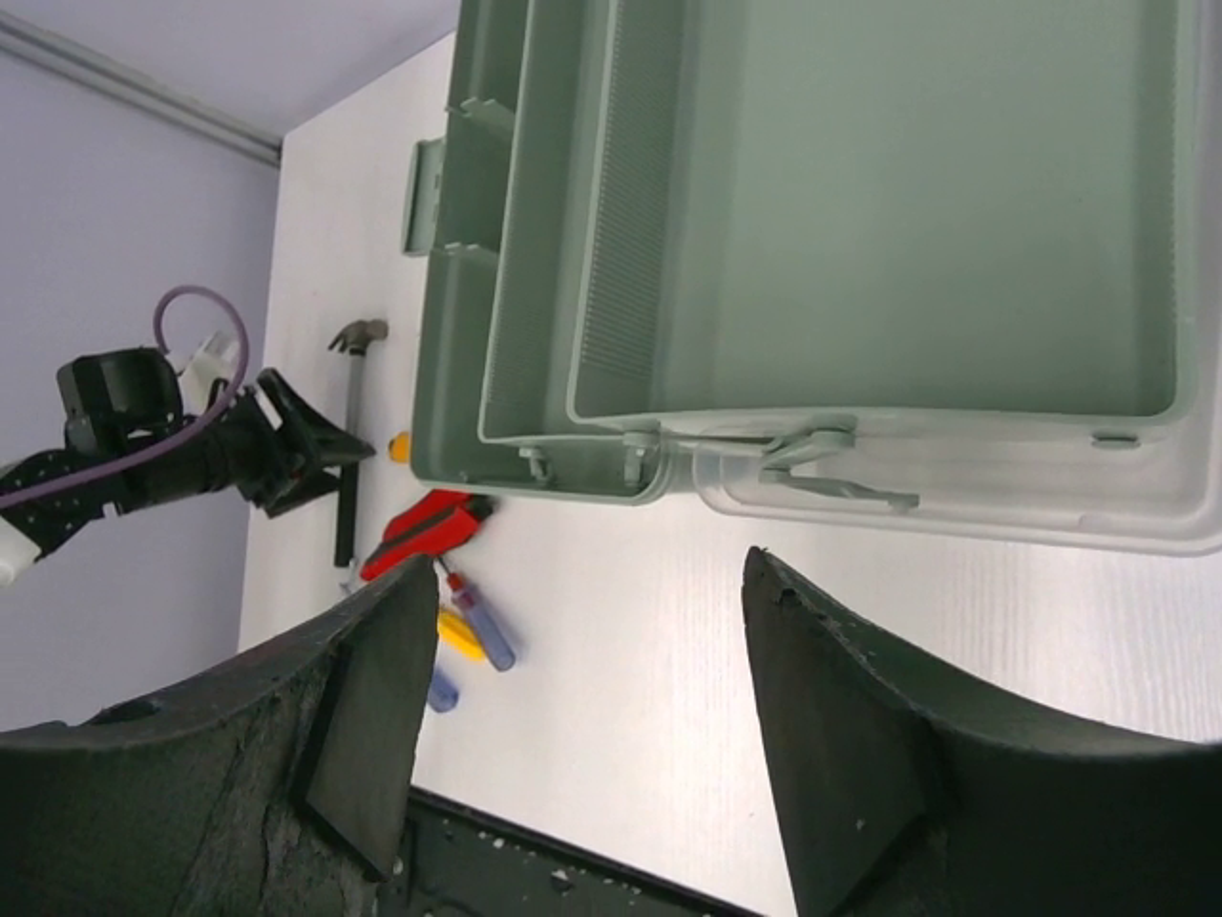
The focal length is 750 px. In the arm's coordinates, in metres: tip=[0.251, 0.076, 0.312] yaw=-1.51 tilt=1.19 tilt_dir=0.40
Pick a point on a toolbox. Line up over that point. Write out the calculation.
Toolbox: pixel (860, 262)
Going straight down, the gripper lands at: (972, 594)
Offset right in the image ≈ 0.021 m (as if seen from straight overhead; perspective puts the point's pixel left of the landing spot)
Offset up in the image ≈ 0.099 m
Image right, in the arm's axes = (cos(yaw), sin(yaw)) = (cos(-1.51), sin(-1.51)) = (0.061, -0.998)
Image up, in the arm's axes = (-sin(yaw), cos(yaw)) = (0.998, 0.061)
Move = offset right · image right + offset up · image up = 0.021 · (0.061, -0.998) + 0.099 · (0.998, 0.061) = (0.100, -0.015) m
New position = tip + move = (0.251, 0.076) + (0.100, -0.015) = (0.351, 0.061) m
Distance to move = √(0.100² + (-0.015)²) = 0.101 m
Already lined up (within 0.02 m)? 0.101 ≥ 0.02, so no
